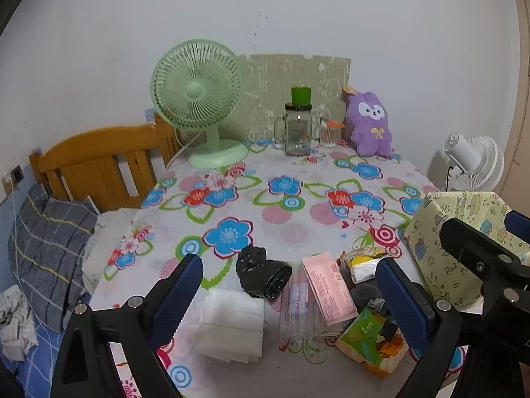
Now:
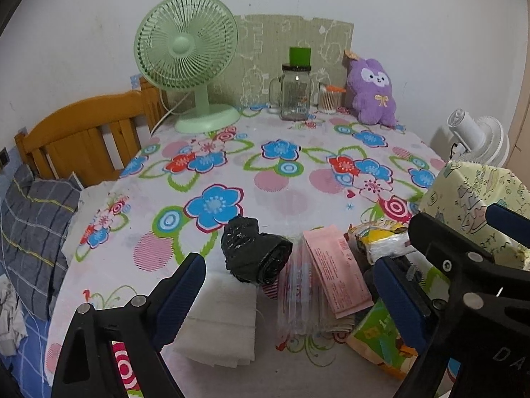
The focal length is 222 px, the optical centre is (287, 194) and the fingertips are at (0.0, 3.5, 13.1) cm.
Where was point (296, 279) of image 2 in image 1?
[296, 295]
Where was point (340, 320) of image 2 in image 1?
[331, 327]
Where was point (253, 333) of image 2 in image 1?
[261, 336]
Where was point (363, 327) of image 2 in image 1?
[348, 332]
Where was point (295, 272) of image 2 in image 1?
[295, 290]
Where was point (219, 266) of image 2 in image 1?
[234, 285]
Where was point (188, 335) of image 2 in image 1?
[208, 337]
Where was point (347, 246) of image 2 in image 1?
[337, 269]
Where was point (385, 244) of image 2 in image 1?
[365, 267]
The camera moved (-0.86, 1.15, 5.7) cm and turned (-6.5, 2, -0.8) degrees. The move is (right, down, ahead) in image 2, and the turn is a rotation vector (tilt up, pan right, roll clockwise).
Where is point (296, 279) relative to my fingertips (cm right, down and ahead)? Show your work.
Same point in image 1: (296, 295)
Lens distortion: too large to triangulate
Estimated depth ~ 19.6 cm
Right of the camera ~ 0.8 cm
Down from the camera ~ 8.0 cm
Offset = (right, down, depth) - fingertips = (0.8, 8.0, 19.6) - (0.0, 3.5, 13.1) = (0.8, 4.5, 6.5) cm
Is that point where the fingertips would close? no
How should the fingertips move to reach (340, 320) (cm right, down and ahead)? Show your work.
Same point in image 1: (331, 327)
Lens distortion: too large to triangulate
Estimated depth ~ 16.8 cm
Right of the camera ~ 4.6 cm
Down from the camera ~ 11.1 cm
Offset = (right, down, depth) - fingertips = (4.6, 11.1, 16.8) - (0.0, 3.5, 13.1) = (4.6, 7.6, 3.7) cm
Is that point where the fingertips would close? no
